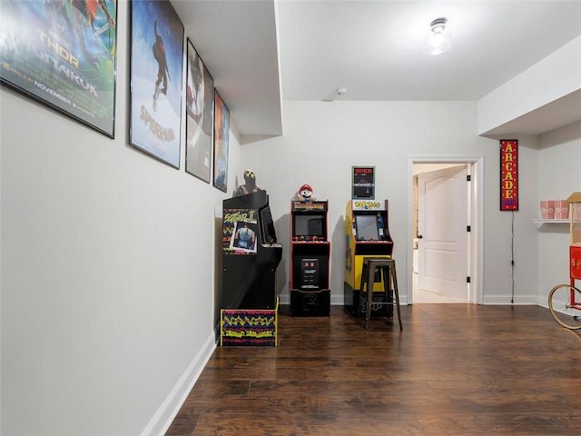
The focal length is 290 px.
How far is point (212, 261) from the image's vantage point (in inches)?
101

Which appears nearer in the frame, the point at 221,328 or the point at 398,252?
the point at 221,328

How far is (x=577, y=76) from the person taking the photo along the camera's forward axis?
8.84 feet

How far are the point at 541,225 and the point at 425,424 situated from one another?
3.84 meters

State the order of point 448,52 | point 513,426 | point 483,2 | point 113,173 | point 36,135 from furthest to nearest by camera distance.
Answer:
point 448,52
point 483,2
point 513,426
point 113,173
point 36,135

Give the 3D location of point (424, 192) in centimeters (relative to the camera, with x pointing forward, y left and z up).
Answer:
(502, -234, 45)

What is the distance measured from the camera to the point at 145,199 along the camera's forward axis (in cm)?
134

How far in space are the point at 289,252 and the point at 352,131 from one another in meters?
1.95

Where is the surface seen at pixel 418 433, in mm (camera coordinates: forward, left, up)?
(1553, -691, -1168)

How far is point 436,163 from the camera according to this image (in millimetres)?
4191

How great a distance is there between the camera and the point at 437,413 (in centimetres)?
171

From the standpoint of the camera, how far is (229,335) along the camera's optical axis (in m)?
2.61

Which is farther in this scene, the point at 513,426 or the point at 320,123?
the point at 320,123

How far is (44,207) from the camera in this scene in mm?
774

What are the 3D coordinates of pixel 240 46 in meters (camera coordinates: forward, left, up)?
(1.96, 0.34, 1.17)

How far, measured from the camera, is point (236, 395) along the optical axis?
186cm

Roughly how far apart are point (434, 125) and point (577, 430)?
11.7 ft

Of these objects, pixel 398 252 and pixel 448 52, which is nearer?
pixel 448 52

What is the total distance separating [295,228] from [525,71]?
3.24 m

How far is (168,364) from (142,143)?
1.20 m

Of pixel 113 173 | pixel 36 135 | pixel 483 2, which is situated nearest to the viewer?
pixel 36 135

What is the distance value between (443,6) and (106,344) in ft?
10.3

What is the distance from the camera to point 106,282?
105 cm
